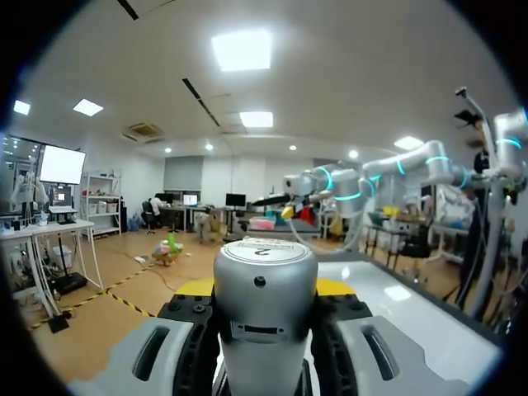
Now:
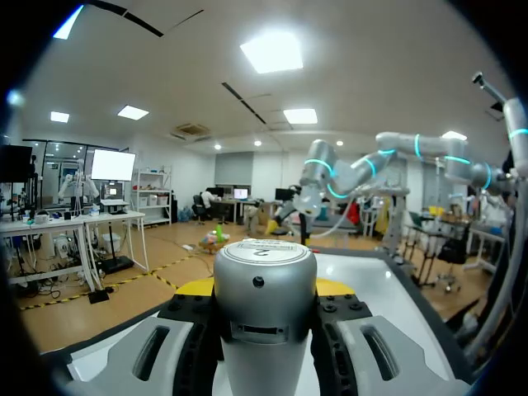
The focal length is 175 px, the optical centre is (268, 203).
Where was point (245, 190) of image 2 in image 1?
[194, 196]
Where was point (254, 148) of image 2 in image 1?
[205, 152]
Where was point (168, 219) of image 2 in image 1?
[118, 228]
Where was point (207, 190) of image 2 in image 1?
[156, 196]
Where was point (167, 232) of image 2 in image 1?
[118, 243]
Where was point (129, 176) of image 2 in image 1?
[79, 179]
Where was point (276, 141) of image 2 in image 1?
[228, 145]
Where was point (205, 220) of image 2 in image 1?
[155, 229]
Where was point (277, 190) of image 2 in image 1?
[228, 195]
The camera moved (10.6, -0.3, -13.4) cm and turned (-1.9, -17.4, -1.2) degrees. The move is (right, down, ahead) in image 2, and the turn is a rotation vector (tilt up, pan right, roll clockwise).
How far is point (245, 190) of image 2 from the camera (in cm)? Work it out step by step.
Same point in image 1: (194, 196)
Lens distortion: small
Corrected for the turn = (194, 196) rotated by (1.9, 17.4, 1.2) degrees = (251, 190)
Parallax in x = 251 - 245 = 6 px, too small to triangulate
Depth ≈ 523.1 cm
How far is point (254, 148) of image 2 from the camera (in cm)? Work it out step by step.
Same point in image 1: (205, 152)
Lens distortion: small
Corrected for the turn = (205, 152) rotated by (1.9, 17.4, 1.2) degrees = (261, 148)
Parallax in x = 261 - 254 = 7 px, too small to triangulate
Depth ≈ 514.1 cm
